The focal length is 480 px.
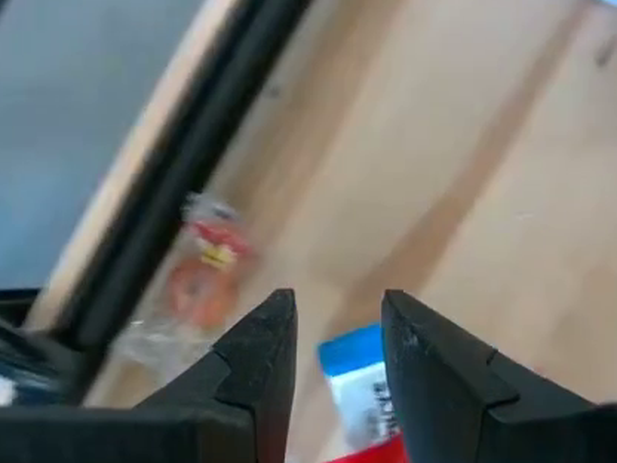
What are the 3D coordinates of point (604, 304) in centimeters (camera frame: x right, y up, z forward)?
(9.8, -2.4, 16.0)

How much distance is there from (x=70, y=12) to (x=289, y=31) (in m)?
1.366

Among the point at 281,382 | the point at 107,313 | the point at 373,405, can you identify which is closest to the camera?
the point at 281,382

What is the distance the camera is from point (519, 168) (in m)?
0.171

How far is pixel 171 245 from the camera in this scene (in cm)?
19.9

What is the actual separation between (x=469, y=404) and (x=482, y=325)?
112mm

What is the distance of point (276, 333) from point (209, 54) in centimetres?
14.2

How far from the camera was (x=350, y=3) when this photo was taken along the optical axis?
0.629ft

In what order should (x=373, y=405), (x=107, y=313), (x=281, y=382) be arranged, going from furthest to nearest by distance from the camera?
(x=107, y=313) → (x=373, y=405) → (x=281, y=382)

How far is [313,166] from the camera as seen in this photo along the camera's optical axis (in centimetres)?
18.9

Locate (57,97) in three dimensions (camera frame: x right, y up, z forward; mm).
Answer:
(-675, 360, 1269)

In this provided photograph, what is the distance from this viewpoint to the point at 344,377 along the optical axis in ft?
0.549

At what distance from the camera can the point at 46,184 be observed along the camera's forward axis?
4.106 ft

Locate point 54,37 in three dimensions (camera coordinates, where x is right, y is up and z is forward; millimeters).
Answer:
(-697, 530, 1291)

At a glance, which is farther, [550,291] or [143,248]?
[143,248]

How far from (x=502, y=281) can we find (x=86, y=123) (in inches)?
50.57

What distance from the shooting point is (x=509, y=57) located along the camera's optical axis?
175mm

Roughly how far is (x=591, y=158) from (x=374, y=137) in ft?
0.246

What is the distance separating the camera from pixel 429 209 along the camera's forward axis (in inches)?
6.97

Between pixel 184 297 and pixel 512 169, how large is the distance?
0.135m

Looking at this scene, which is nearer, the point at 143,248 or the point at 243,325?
the point at 243,325

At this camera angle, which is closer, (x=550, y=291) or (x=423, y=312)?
(x=423, y=312)

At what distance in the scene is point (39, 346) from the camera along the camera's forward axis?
0.183 metres
